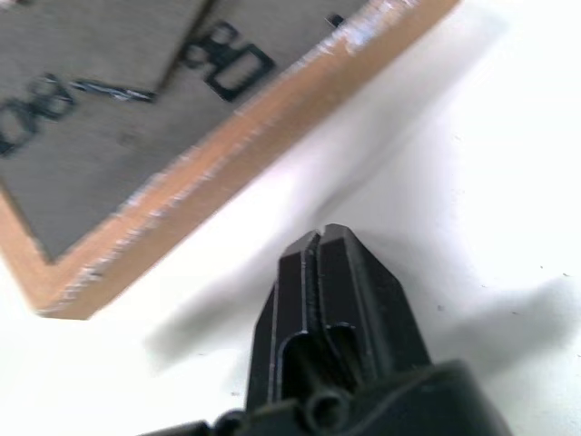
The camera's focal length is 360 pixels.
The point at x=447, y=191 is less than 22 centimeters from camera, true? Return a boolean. True
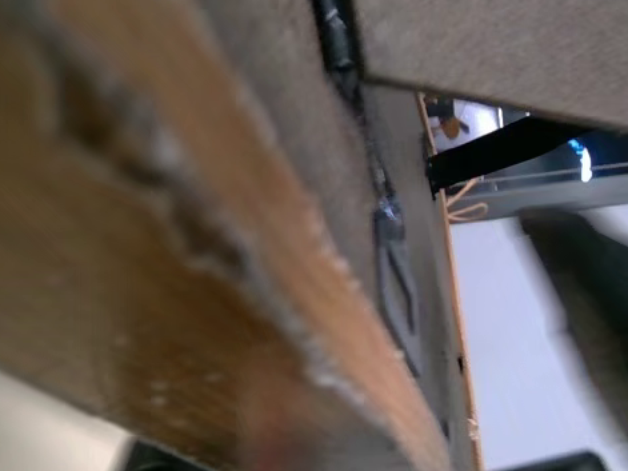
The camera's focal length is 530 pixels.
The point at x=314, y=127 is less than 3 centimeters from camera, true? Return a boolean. False
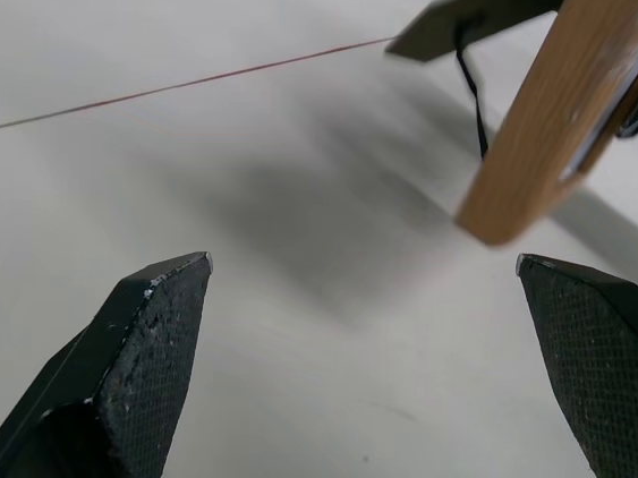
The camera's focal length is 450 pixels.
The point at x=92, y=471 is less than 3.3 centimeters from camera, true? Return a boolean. False
